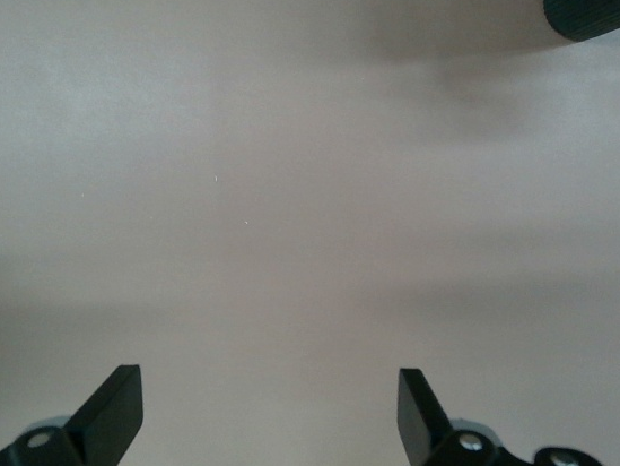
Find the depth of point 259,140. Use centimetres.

53.7 centimetres

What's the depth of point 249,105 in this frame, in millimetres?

528 millimetres

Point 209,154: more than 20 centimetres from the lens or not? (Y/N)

Y

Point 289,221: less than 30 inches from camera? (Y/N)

Y

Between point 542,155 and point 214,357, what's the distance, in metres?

0.500 metres

